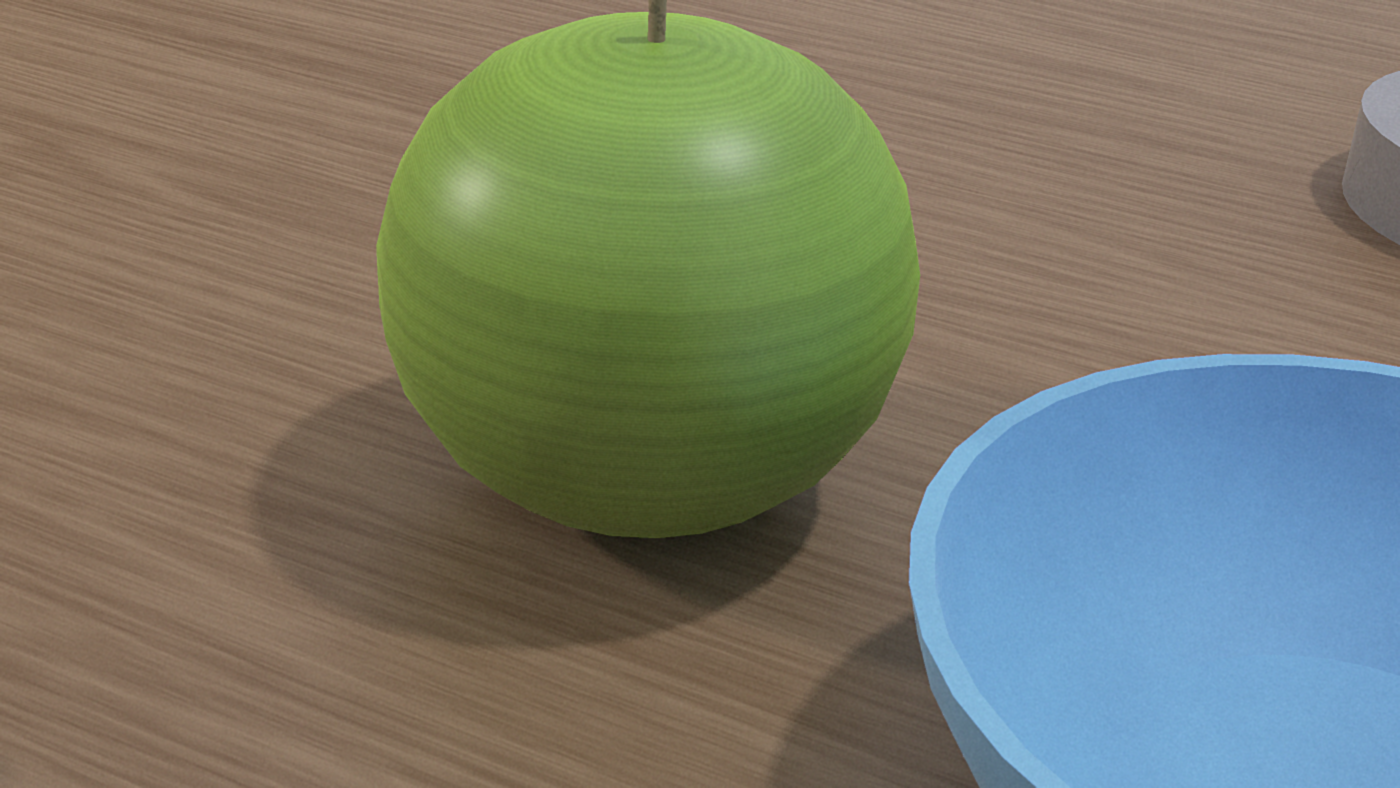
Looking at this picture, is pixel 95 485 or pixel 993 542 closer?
pixel 993 542

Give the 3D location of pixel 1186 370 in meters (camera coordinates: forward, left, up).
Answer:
(0.272, -0.068, 0.003)

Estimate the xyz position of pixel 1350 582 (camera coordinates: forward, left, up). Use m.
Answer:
(0.275, -0.092, -0.027)

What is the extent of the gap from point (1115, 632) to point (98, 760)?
0.446 feet

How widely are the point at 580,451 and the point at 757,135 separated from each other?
0.05 m

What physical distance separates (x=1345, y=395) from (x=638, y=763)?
113mm

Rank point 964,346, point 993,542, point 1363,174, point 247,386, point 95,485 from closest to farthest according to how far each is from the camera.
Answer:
point 993,542 → point 95,485 → point 247,386 → point 964,346 → point 1363,174

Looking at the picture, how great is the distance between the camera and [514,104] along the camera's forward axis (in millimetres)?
262

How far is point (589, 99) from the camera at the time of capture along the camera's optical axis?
258mm

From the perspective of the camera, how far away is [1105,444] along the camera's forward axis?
27.1 centimetres

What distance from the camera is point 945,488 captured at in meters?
0.24

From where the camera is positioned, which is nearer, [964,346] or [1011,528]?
[1011,528]

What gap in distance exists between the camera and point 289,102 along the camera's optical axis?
1.407 feet

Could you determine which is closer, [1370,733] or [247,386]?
[1370,733]

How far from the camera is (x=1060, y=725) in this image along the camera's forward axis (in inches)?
9.86

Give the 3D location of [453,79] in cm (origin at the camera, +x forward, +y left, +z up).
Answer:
(44.4, 5.6, 7.2)

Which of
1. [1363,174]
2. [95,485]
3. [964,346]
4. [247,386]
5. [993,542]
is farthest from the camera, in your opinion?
[1363,174]

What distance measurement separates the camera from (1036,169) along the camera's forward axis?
415 millimetres

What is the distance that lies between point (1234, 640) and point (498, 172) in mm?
121

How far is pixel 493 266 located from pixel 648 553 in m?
0.06

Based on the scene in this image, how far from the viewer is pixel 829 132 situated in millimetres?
265

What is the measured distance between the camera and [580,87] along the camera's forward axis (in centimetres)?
26.0

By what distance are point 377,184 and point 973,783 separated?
0.20m
